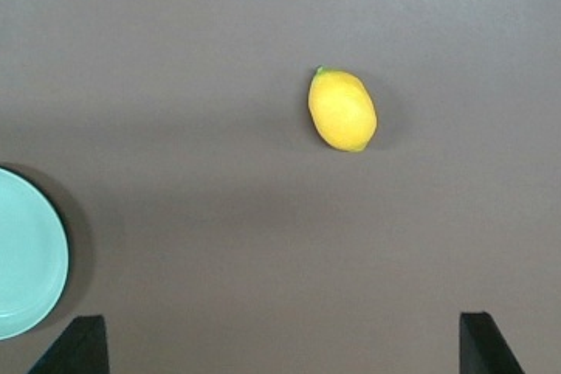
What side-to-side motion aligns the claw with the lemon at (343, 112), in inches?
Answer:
right: 1.3
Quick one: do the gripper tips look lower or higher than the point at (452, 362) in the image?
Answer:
higher
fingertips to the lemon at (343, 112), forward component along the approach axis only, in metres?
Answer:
0.414
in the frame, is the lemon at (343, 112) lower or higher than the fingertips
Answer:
higher
